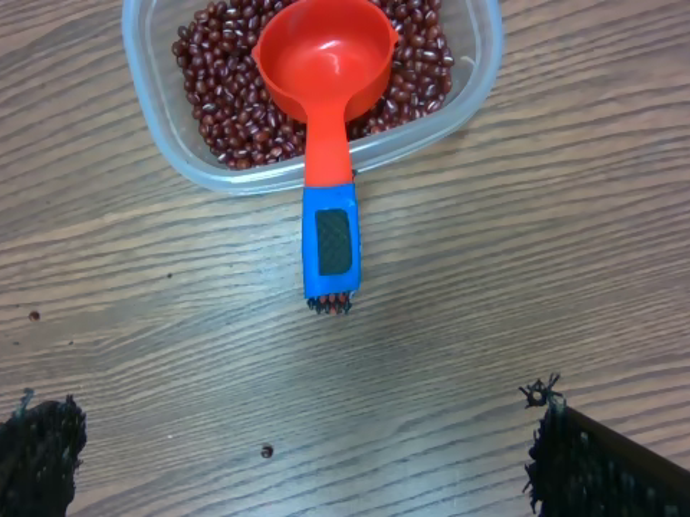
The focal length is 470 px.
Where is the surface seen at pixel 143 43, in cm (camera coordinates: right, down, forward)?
(-9.0, -9.5, 20.0)

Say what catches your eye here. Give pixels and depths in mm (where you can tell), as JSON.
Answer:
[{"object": "red scoop", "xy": [321, 65], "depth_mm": 242}, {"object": "clear tub", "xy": [147, 86]}]

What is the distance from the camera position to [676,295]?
10.98 inches

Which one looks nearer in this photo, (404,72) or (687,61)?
(404,72)

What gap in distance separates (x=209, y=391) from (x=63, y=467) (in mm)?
201

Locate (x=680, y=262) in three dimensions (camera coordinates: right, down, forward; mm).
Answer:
(191, 2, 278)

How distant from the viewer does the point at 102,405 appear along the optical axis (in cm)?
27.9

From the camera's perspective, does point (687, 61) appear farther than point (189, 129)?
Yes

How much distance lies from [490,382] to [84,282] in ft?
0.829

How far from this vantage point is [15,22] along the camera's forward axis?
268 millimetres

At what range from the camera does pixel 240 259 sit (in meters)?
0.276

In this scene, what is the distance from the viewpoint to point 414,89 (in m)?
0.238

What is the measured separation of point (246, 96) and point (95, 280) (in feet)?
0.477

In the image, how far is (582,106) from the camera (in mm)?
273

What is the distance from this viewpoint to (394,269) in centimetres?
27.7

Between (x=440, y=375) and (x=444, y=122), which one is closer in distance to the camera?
(x=444, y=122)

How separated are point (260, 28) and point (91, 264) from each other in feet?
0.561

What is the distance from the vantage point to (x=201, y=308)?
0.277 meters
